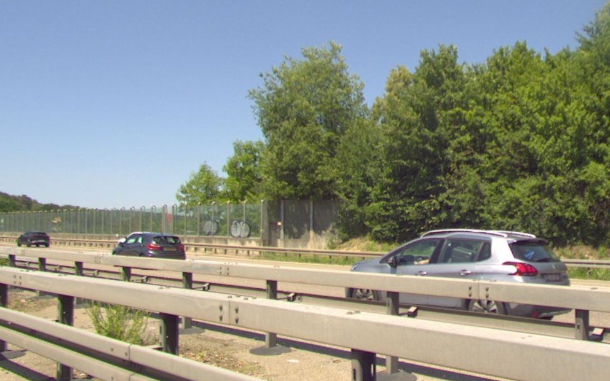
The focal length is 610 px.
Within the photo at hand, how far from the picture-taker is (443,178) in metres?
32.9

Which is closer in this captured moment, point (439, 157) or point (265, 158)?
point (439, 157)

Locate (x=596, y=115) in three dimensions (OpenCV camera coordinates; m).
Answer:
(14.05, -3.55, 28.05)

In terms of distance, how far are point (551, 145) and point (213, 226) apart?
87.3ft

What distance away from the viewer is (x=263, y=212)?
4165cm

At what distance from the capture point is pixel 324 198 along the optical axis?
41131 millimetres

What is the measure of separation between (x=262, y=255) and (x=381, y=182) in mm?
8638

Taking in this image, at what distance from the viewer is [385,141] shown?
125ft

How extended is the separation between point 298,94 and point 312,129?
3622 millimetres

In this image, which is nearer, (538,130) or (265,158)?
(538,130)

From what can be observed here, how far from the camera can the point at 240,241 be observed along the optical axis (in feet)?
142

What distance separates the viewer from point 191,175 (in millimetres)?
55120

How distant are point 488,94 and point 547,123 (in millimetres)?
5684

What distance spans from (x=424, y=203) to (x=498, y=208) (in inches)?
177

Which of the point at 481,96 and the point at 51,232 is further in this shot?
the point at 51,232

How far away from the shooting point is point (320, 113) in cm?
4347

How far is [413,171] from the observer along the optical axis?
112 ft

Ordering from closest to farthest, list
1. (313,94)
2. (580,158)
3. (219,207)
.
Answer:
(580,158) → (313,94) → (219,207)

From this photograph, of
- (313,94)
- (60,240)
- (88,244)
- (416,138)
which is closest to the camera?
(416,138)

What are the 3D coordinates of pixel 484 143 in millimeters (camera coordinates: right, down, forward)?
(9889, -2535, 32839)

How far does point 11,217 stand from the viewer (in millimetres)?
83649

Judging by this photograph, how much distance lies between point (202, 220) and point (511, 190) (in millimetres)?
25271

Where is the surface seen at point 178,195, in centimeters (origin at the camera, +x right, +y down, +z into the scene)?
(-1056, 45, 5489)
